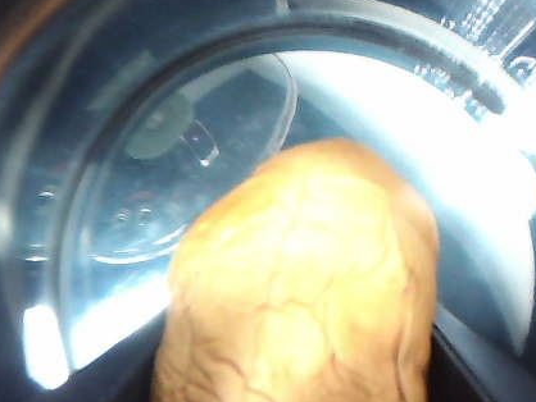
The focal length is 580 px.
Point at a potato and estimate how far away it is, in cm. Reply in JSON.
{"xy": [295, 320], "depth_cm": 8.6}
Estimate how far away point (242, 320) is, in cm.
8.7
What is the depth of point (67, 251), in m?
0.16
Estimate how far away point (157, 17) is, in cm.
14.7
